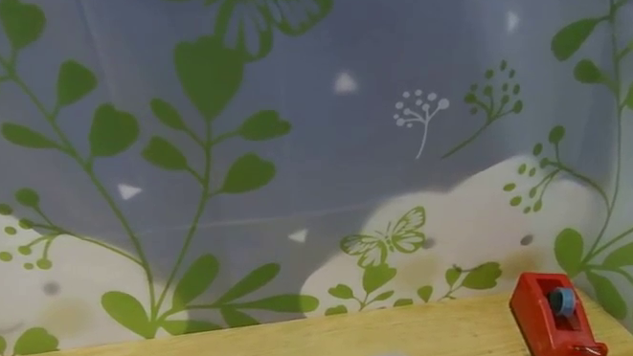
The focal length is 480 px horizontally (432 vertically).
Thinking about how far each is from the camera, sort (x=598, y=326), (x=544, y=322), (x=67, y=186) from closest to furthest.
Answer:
(x=67, y=186)
(x=544, y=322)
(x=598, y=326)

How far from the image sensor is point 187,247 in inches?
21.81

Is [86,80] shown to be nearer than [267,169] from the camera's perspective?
Yes

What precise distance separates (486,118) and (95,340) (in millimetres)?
562

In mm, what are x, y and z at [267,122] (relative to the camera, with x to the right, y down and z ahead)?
(-50, -62, 498)

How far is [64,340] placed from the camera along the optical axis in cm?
58.2

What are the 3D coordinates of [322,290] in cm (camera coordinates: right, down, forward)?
(0.7, 16.9, 63.6)

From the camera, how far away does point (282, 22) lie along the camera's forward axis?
462 mm

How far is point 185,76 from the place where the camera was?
0.457 metres

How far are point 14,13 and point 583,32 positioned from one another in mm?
557

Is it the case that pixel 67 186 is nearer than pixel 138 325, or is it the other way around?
pixel 67 186

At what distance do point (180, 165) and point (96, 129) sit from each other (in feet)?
0.296

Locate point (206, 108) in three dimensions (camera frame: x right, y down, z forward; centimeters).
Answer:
(-10.8, -7.6, 47.5)

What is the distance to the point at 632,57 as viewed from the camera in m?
0.557

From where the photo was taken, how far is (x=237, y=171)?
51.7cm

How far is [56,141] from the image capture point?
1.512 ft

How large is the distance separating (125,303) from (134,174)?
0.204 metres

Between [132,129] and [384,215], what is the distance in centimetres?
31.2

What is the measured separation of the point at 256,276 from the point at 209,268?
0.062 metres

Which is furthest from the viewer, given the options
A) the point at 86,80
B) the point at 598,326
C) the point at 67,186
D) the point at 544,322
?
the point at 598,326

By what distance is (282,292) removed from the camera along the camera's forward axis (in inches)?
24.32

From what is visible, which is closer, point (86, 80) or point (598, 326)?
point (86, 80)

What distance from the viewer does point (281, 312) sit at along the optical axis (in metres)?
0.639
